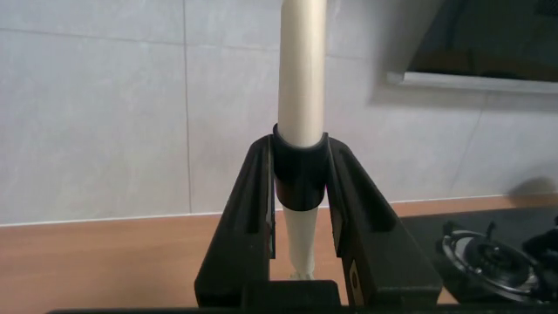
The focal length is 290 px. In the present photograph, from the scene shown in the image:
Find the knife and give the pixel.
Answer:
(302, 71)

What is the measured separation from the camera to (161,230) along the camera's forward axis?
0.633m

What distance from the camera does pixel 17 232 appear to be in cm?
56.8

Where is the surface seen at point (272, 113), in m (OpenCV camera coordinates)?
(-0.010, -0.111, 0.677)

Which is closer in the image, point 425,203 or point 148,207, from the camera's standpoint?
point 148,207

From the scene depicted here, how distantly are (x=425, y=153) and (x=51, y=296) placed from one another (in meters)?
0.863

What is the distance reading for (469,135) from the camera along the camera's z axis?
79.6cm

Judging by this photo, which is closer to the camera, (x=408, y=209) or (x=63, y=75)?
(x=63, y=75)

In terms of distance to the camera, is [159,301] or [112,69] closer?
[159,301]

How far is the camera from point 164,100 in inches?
23.74

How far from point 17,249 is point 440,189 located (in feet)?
3.449

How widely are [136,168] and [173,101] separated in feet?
0.607

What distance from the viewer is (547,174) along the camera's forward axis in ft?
3.168

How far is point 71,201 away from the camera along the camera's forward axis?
2.140 ft

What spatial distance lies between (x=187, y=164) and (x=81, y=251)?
271 millimetres

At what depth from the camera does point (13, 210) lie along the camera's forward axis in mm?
624

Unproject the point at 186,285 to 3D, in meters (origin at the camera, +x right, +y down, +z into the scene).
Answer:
(-0.163, 0.225, 0.509)

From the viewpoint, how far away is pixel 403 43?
0.661 meters
